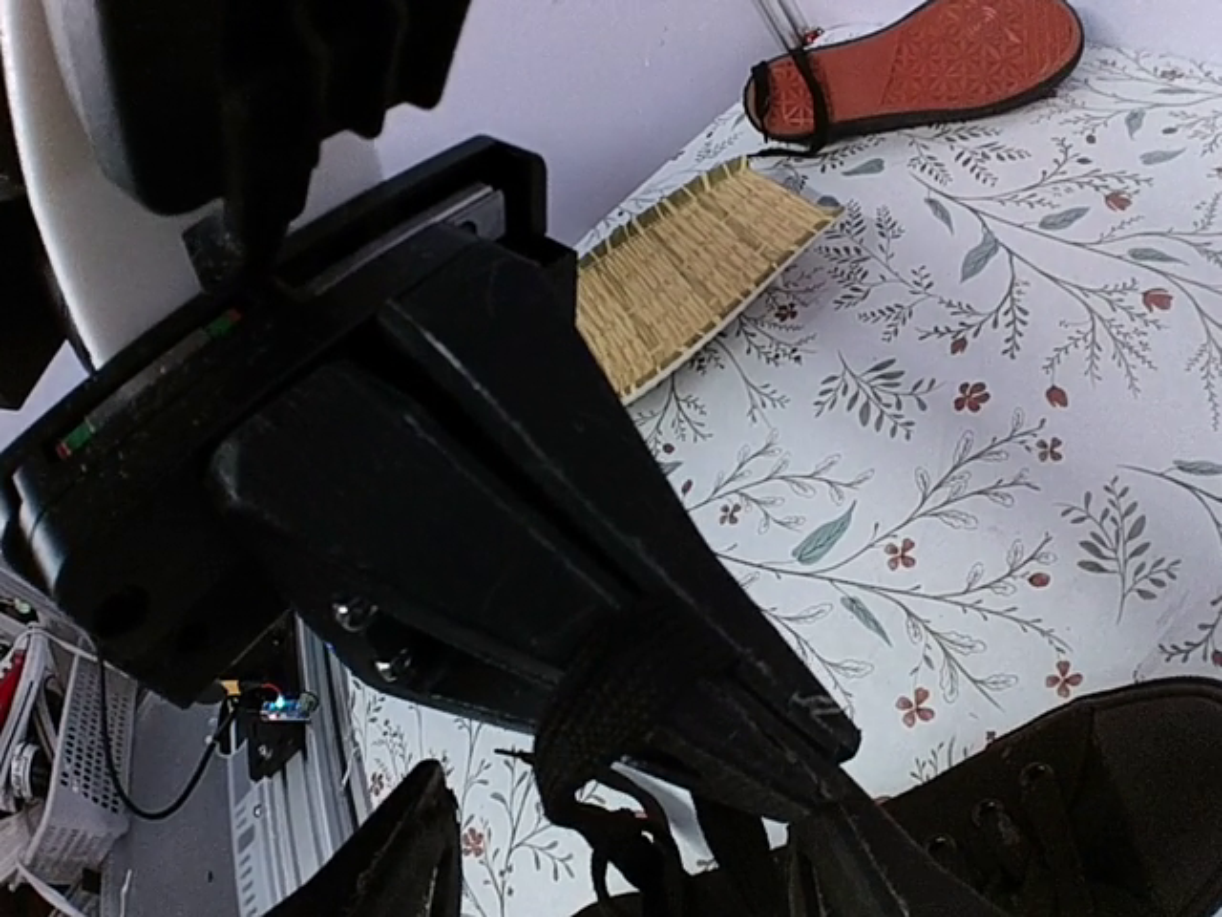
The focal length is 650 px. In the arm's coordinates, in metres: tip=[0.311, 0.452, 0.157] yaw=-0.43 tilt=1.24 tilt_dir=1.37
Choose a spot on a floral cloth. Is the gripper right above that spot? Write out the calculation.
Floral cloth: at (944, 449)
Spot straight below the gripper: (864, 844)
Gap right in the picture ≈ 0.069 m
Gap up in the picture ≈ 0.145 m
Picture right, in the arm's axes = (cos(yaw), sin(yaw)) = (cos(-0.43), sin(-0.43)) = (0.909, -0.417)
Picture up, in the arm's axes = (-sin(yaw), cos(yaw)) = (0.417, 0.909)
Move = gap right * picture right + gap up * picture up = 0.069 * (0.909, -0.417) + 0.145 * (0.417, 0.909) = (0.123, 0.103) m
Target = tip + move = (0.311, 0.452) + (0.123, 0.103) = (0.434, 0.555) m
Length of the move = sqrt(0.123^2 + 0.103^2) = 0.160 m
Lined up (within 0.02 m)? 0.160 >= 0.02, so no
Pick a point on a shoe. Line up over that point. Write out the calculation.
Shoe: at (961, 58)
Spot straight below the gripper: (864, 844)
Gap right in the picture ≈ 0.206 m
Gap up in the picture ≈ 0.379 m
Picture right, in the arm's axes = (cos(yaw), sin(yaw)) = (cos(-0.43), sin(-0.43)) = (0.909, -0.417)
Picture up, in the arm's axes = (-sin(yaw), cos(yaw)) = (0.417, 0.909)
Move = gap right * picture right + gap up * picture up = 0.206 * (0.909, -0.417) + 0.379 * (0.417, 0.909) = (0.345, 0.259) m
Target = tip + move = (0.311, 0.452) + (0.345, 0.259) = (0.656, 0.711) m
Length of the move = sqrt(0.345^2 + 0.259^2) = 0.431 m
Lined up before moving (within 0.02 m)? 0.431 >= 0.02, so no
